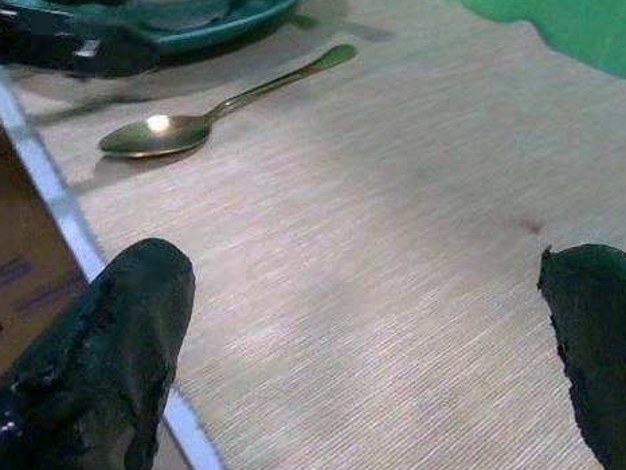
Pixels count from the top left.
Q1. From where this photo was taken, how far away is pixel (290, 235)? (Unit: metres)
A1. about 0.252 m

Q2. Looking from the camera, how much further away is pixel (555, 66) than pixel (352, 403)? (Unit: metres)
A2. about 0.158 m

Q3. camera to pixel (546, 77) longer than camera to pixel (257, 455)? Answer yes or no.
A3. yes

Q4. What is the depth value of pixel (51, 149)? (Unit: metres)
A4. about 0.304 m

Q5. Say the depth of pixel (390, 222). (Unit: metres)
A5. about 0.256 m

